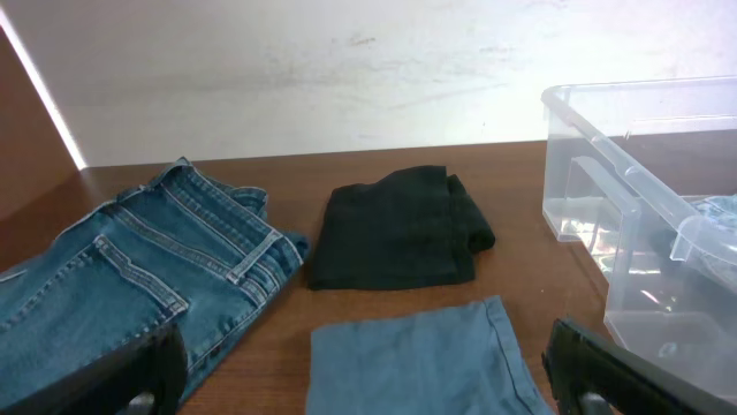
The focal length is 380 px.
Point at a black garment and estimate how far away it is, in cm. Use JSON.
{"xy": [405, 226], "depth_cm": 40.1}
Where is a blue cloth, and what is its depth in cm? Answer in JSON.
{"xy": [428, 363], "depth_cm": 23.6}
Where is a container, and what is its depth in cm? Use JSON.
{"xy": [676, 130], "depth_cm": 37.2}
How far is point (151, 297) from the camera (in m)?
0.303
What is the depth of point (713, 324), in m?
0.202
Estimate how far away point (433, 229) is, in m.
0.391
